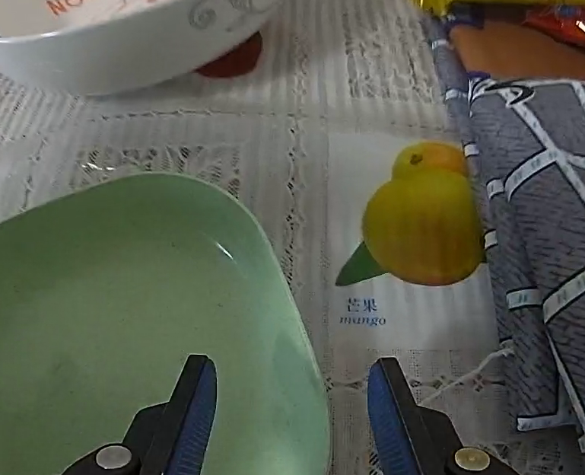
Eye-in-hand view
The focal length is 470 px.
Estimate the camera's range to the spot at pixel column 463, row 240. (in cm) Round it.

18 cm

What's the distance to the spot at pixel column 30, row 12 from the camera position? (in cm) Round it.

23 cm

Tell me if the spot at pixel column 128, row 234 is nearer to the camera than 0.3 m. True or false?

true

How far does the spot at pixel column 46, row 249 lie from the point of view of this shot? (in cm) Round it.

16 cm

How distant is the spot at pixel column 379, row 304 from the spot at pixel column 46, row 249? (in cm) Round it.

13 cm

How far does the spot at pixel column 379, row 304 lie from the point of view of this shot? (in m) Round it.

0.17 m

